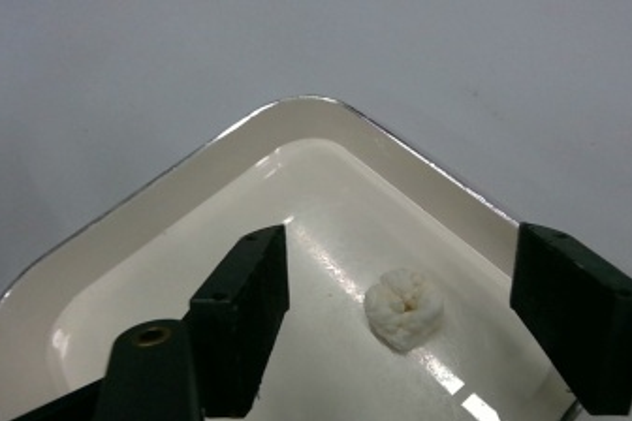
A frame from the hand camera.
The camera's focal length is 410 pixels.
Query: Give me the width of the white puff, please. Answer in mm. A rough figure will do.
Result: Around 21 millimeters
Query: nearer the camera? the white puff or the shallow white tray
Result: The white puff
